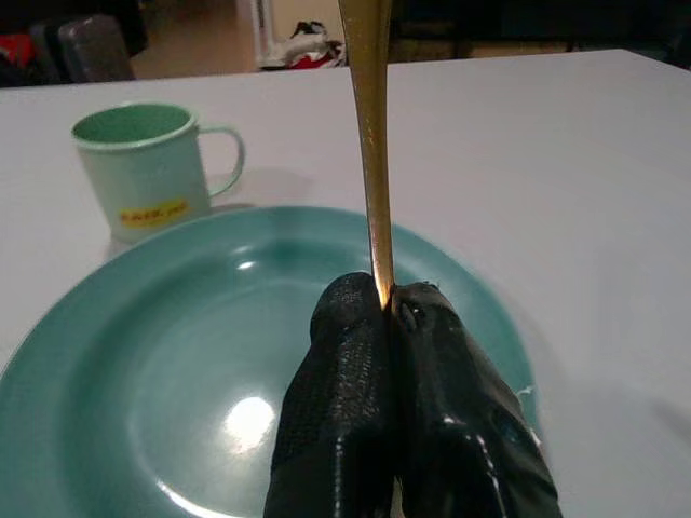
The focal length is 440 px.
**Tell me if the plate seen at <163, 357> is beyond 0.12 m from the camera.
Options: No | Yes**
Yes

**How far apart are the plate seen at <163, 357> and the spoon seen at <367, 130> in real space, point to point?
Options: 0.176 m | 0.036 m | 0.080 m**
0.176 m

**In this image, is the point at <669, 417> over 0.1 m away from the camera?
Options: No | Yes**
Yes

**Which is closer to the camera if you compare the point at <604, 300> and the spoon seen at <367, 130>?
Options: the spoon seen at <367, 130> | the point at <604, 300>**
the spoon seen at <367, 130>

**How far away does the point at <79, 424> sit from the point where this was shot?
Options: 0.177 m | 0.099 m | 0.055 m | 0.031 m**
0.177 m

